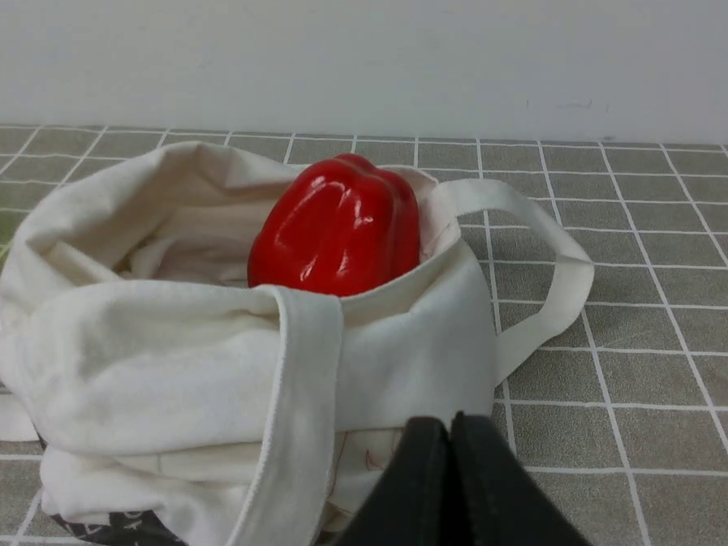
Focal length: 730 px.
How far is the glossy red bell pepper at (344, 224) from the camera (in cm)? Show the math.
Real span ≈ 7.2 cm
Edges: (268, 216), (420, 233)
Apparent span = √((420 − 268)² + (233 − 216)²) = 153 px
Distance = focal length × real span ÷ apparent span = 730 × 7.2 ÷ 153 = 34.4 cm
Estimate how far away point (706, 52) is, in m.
0.536
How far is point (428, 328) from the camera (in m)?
0.288
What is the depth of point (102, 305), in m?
0.242
